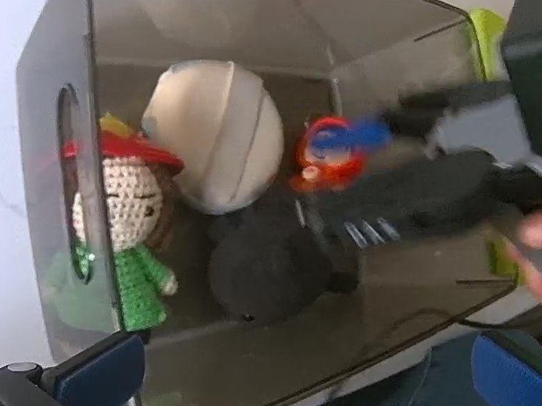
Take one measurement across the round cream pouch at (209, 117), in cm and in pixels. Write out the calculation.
Real size ≈ 8.4 cm
Edges: (177, 63), (257, 198)
Apparent size = √((257 - 177)² + (198 - 63)²) = 157 px
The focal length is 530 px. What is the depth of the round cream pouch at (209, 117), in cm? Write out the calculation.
Distance = focal length · real size / apparent size = 530 · 8.4 / 157 = 28.4 cm
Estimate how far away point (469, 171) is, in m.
0.19
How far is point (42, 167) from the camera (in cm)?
21.7
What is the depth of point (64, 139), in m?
0.19
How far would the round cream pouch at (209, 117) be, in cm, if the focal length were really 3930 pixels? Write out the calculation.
Distance = focal length · real size / apparent size = 3930 · 8.4 / 157 = 210.3 cm
